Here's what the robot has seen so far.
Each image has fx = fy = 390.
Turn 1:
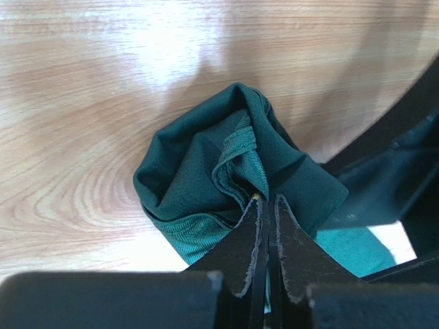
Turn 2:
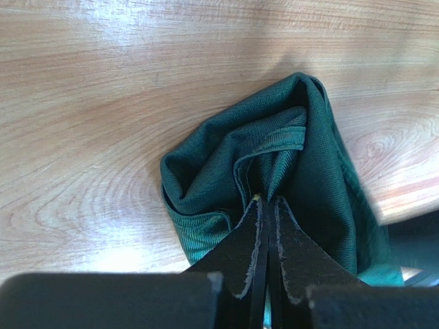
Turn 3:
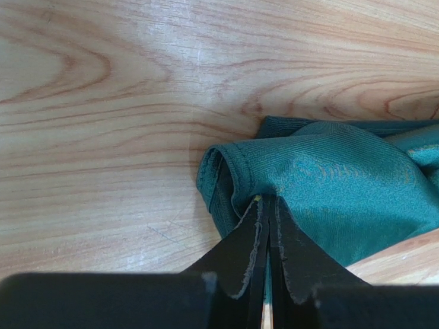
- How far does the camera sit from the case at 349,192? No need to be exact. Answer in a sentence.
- Looking through the camera, the case at 349,192 is about 15 centimeters away.
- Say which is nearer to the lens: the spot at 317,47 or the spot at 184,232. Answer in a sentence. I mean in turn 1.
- In the comparison between the spot at 317,47 and the spot at 184,232, the closer to the camera is the spot at 184,232.
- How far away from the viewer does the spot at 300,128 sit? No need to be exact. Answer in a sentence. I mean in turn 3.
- The image puts the spot at 300,128 at a depth of 15 centimeters.
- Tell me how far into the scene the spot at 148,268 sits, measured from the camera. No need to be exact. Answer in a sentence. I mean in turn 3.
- In camera coordinates, the spot at 148,268 has a depth of 17 centimeters.
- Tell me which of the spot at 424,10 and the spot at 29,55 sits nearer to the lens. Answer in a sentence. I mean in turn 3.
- Measured from the camera, the closer of the spot at 424,10 and the spot at 29,55 is the spot at 29,55.
